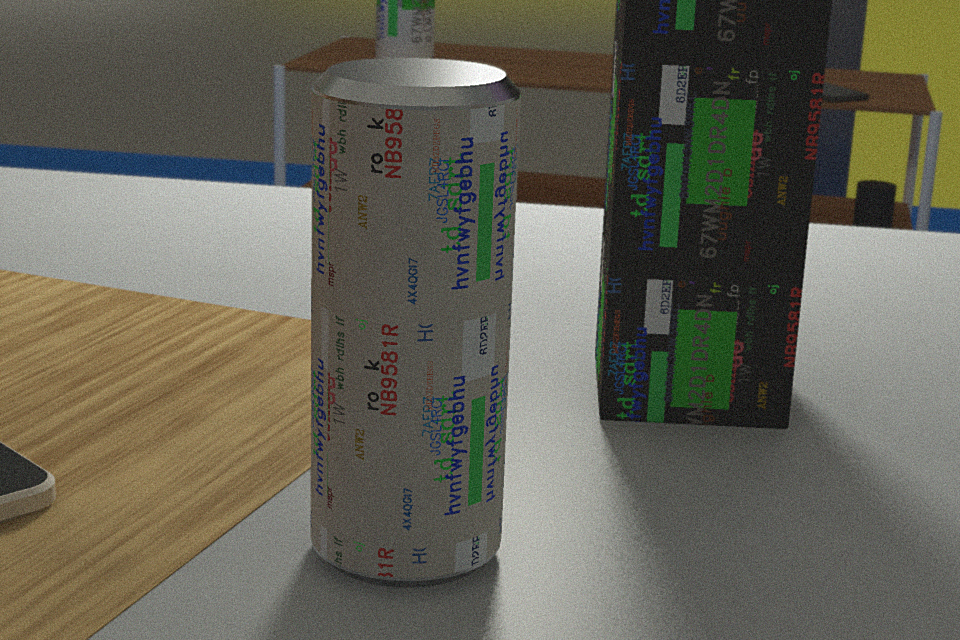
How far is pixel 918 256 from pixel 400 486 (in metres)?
0.430

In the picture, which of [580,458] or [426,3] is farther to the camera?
[426,3]

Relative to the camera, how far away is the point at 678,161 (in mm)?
513

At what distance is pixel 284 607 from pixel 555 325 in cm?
25.6

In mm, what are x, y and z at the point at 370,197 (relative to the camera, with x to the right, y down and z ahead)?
(-27, -30, 387)

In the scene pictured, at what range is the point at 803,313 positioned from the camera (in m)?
0.669

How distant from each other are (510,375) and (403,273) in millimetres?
197

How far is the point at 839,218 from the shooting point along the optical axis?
2.234m

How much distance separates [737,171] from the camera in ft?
1.685

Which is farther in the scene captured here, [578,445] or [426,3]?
[426,3]

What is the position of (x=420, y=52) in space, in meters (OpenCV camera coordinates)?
(-0.081, -0.365, 2.161)

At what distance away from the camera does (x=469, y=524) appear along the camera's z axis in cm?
41.9

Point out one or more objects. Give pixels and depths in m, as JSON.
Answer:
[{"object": "can", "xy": [411, 315], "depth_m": 0.394}]

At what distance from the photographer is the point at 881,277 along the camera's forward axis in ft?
2.381

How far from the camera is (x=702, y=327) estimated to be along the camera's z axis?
53.0 cm

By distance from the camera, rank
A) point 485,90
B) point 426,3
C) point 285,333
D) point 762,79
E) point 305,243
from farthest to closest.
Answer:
1. point 426,3
2. point 305,243
3. point 285,333
4. point 762,79
5. point 485,90

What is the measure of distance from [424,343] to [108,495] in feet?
0.424

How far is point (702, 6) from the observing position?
19.61 inches
